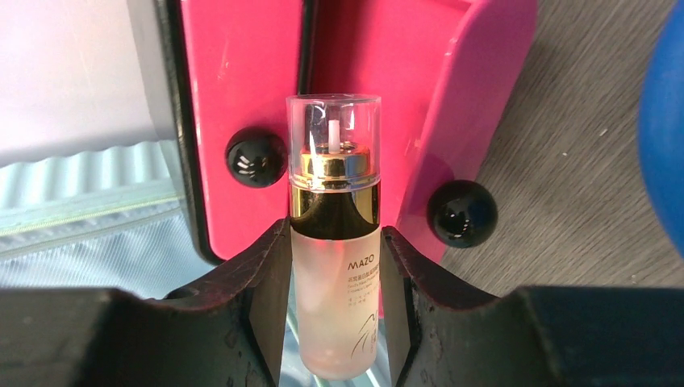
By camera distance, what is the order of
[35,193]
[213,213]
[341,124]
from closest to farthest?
[341,124]
[213,213]
[35,193]

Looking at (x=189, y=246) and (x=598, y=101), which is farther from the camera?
(x=189, y=246)

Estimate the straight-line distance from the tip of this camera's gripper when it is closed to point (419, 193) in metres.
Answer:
0.040

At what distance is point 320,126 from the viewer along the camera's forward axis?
0.386 feet

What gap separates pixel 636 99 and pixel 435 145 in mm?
106

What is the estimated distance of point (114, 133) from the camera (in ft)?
1.340

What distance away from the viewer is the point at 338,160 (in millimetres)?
119

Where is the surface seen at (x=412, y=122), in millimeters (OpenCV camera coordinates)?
(36, -38, 185)

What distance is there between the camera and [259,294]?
0.273 ft

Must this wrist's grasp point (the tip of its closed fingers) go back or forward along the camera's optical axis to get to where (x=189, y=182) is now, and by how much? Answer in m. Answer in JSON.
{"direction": "forward", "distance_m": 0.030}

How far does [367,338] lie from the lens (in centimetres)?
14.4

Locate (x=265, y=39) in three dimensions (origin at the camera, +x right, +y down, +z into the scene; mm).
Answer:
(-34, -68, 152)

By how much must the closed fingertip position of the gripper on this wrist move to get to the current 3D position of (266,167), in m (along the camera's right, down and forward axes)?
(-0.033, -0.030, 0.015)

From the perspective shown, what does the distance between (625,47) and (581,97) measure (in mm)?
27

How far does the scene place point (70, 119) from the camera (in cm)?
37.4

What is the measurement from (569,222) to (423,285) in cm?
16.0

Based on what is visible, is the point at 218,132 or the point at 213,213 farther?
the point at 213,213

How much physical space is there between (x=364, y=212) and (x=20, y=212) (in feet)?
1.184

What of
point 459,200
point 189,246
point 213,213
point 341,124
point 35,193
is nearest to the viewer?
point 341,124

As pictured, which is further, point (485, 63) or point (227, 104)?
point (227, 104)

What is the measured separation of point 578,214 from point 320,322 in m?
0.155

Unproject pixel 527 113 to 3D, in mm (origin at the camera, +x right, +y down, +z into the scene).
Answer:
(109, -48, 206)

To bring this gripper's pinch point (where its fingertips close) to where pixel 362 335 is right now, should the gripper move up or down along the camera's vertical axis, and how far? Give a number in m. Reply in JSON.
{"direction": "down", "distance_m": 0.041}

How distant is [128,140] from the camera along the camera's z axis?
42.1 cm

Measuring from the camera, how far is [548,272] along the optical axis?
0.215 metres

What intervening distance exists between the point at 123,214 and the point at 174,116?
0.262m

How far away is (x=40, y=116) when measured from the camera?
35.9cm
